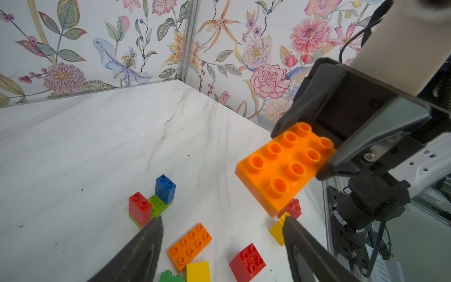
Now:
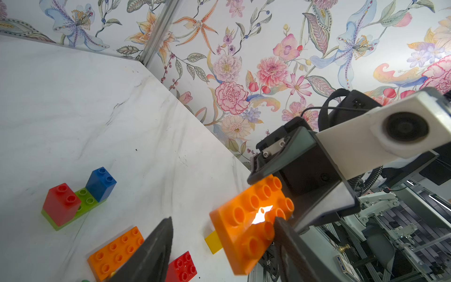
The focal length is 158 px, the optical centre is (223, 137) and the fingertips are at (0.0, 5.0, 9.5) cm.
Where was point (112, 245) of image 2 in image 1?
[183, 241]
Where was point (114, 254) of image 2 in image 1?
[186, 248]
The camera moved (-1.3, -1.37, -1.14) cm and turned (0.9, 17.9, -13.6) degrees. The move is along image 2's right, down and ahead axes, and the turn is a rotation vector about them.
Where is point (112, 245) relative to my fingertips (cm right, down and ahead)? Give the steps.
Same point in image 1: (183, 241)
Lens distortion: small, but non-square pixels can throw off triangulation
Depth by eye ≈ 21.5 cm
Right of the camera ≈ -15.2 cm
Down from the camera ≈ 13.8 cm
From the fingertips = (right, down, depth) - fingertips = (-15.2, 13.8, 21.5) - (0.0, 5.0, 9.5) = (-15.2, 8.8, 12.0) cm
If I closed now, would that point be between the fingertips? no
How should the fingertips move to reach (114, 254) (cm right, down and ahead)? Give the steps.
Same point in image 1: (186, 248)
Lens distortion: small, but non-square pixels can throw off triangulation
Depth by eye ≈ 21.1 cm
Right of the camera ≈ -14.5 cm
Down from the camera ≈ 14.7 cm
From the fingertips = (right, down, depth) - fingertips = (-14.5, 14.7, 21.1) - (0.0, 5.0, 9.5) = (-14.5, 9.7, 11.6) cm
If I closed now, would that point be between the fingertips? no
